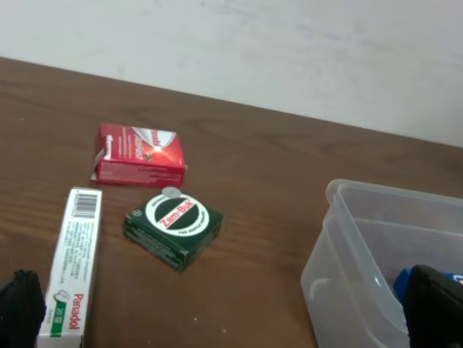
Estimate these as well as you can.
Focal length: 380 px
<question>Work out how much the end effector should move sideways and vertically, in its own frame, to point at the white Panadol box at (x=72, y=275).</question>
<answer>Left by 8.4 cm; down by 9.2 cm</answer>
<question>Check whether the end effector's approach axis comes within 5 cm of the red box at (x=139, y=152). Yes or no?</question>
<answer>No</answer>
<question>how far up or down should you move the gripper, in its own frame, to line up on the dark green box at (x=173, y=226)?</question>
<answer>Down by 12.3 cm</answer>
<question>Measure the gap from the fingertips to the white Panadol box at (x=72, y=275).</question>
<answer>16.0 cm</answer>
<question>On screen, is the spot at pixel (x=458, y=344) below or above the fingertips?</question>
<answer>Below</answer>
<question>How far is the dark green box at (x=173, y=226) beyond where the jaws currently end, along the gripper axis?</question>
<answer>18.9 cm</answer>
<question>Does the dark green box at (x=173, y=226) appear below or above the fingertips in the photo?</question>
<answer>Above</answer>
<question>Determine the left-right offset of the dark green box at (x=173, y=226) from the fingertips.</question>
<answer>Left by 3.4 cm</answer>
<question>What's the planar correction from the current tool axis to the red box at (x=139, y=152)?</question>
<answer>Left by 7.6 cm; down by 9.7 cm</answer>
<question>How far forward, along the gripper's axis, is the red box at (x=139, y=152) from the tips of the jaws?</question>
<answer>27.7 cm</answer>
